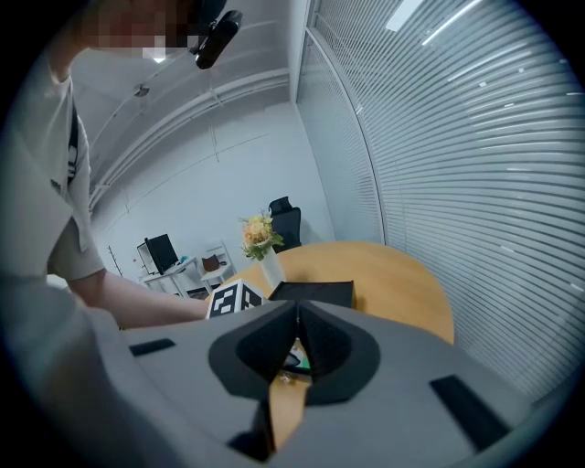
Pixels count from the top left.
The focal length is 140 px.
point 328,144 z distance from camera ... 1140 millimeters
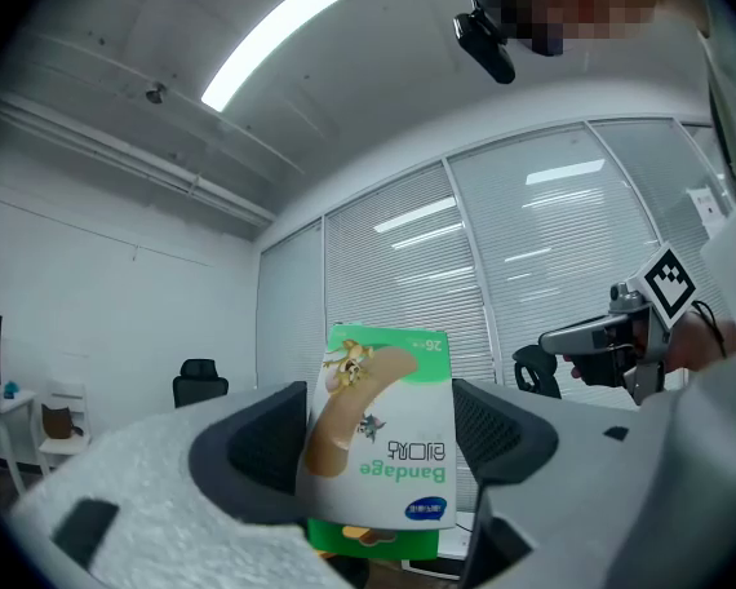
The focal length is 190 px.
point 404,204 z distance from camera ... 1249 millimeters
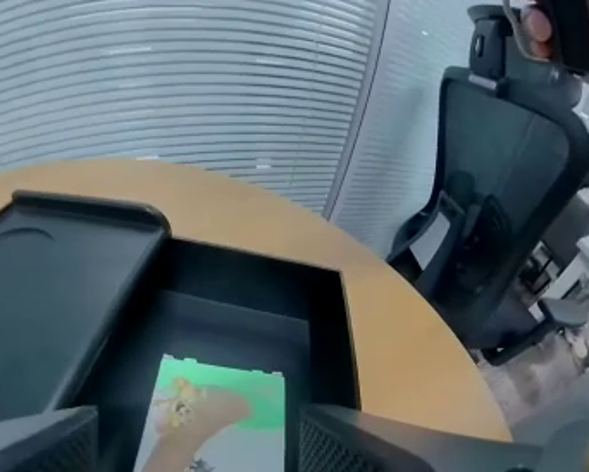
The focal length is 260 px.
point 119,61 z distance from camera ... 466 millimeters
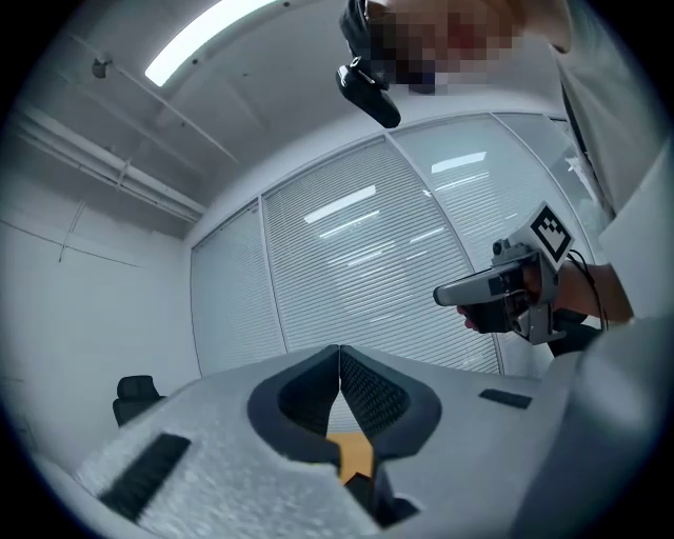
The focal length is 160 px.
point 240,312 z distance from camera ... 1007 millimeters
